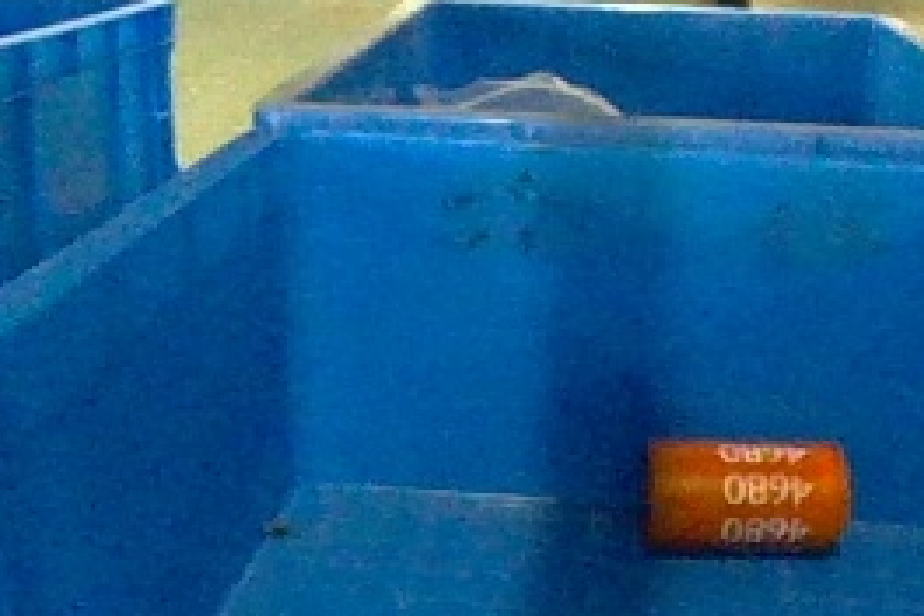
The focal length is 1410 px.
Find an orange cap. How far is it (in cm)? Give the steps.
Location: (747, 498)
Opposite edges: (645, 497), (852, 497)
Size in the image = 852 - 645 = 207 px
True size: about 8.0 cm
Distance = focal length * true size / size in the image = 1410 * 8.0 / 207 = 54.5 cm
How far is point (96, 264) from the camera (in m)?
0.371
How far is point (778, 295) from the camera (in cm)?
55.9
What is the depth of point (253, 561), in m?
0.547
